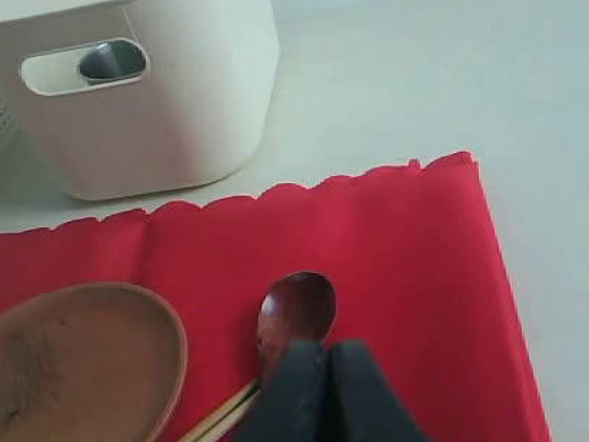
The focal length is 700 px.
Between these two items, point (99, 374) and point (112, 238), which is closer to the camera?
point (99, 374)

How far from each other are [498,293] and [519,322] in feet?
0.06

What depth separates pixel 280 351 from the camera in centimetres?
34.7

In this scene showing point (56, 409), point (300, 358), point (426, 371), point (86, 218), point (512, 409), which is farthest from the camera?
point (86, 218)

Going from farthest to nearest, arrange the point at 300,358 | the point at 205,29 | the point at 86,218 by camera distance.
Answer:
the point at 86,218, the point at 205,29, the point at 300,358

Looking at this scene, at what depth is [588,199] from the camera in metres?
0.39

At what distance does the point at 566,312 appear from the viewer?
33.1 centimetres

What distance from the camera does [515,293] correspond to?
34.7cm

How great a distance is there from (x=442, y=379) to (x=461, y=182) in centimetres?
13.6

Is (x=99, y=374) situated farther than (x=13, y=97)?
No

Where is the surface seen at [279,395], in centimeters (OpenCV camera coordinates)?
(-0.2, 2.3, 9.6)

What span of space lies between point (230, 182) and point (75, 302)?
13.6cm

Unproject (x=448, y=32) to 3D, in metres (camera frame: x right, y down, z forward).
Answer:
(0.129, -0.159, 0.585)

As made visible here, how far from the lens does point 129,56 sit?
1.647 ft

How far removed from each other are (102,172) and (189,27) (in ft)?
0.42

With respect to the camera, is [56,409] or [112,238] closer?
[56,409]

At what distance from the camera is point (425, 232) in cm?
38.5

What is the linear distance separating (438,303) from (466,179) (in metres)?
0.09

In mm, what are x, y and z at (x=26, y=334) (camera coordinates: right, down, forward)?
(-148, 62, 400)

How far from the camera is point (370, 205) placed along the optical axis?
41.6cm

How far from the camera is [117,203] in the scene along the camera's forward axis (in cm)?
50.3

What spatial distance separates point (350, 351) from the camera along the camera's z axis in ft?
0.36

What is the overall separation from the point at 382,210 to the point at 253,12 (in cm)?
20.0
